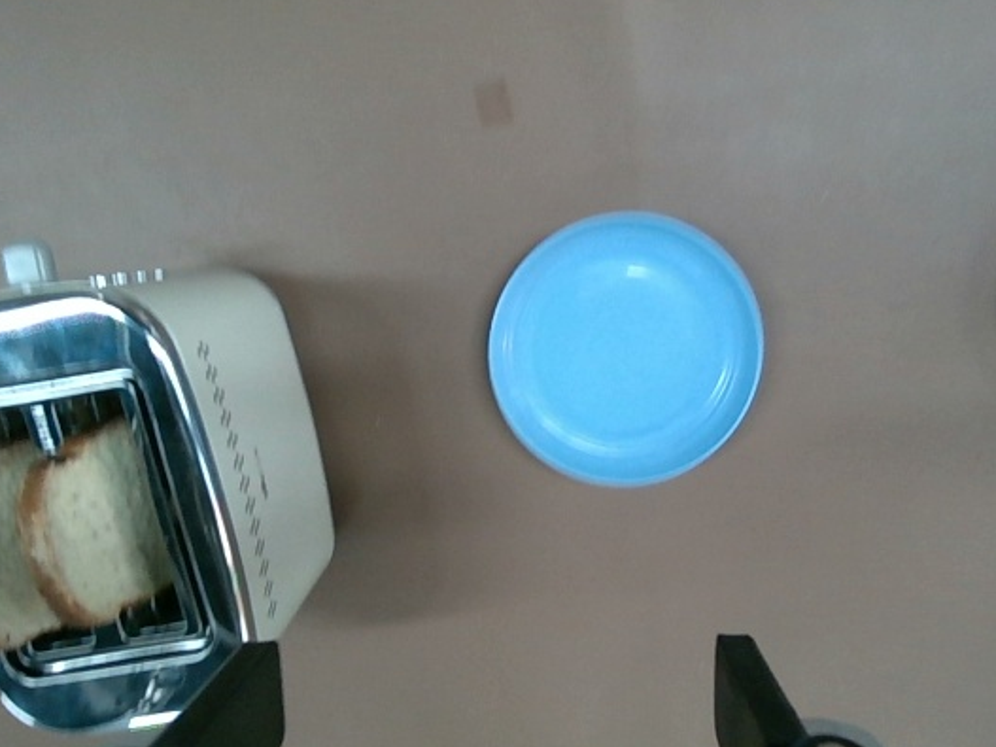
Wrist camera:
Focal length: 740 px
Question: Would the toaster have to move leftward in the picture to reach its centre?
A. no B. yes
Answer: A.

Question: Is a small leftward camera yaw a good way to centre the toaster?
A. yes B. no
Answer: A.

